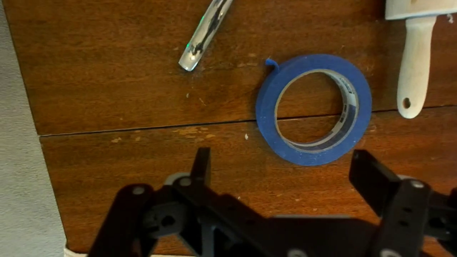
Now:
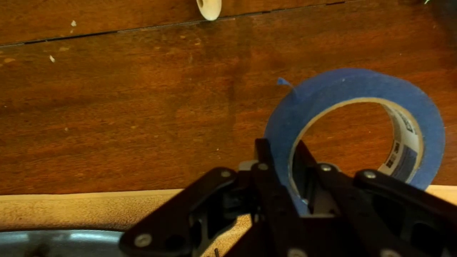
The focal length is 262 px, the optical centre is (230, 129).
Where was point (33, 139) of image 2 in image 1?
hidden
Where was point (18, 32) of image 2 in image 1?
[226, 113]
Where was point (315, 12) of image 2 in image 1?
out of view
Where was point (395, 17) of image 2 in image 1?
out of view
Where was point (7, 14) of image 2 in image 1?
[222, 98]
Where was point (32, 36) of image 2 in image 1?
[236, 117]
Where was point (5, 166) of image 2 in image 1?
hidden
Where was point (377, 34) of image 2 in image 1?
out of view
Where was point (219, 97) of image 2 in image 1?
hidden
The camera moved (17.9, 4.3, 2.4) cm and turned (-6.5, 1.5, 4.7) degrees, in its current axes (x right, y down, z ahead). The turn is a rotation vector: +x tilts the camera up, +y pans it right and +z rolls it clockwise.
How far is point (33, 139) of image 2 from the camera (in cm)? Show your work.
Match in image 1: hidden, so can't triangulate
Estimated depth ≈ 27.5 cm
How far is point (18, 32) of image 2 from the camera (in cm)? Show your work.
Match in image 1: (226, 113)
Lens distortion: small
Corrected for the turn = (226, 113) rotated by (6.5, -1.5, -4.7) degrees = (216, 84)
Disparity in x = 216 - 18 = 198 px
Pixels from centre = 216 - 230 = -14 px
Depth = (focal length · move right - pixels from centre · move ahead) / disparity = (262 · 17.9 - (-14) · 2.4) / 198 = (4689.8 - (-33.6)) / 198 = 4723.4 / 198 = 23.9 cm
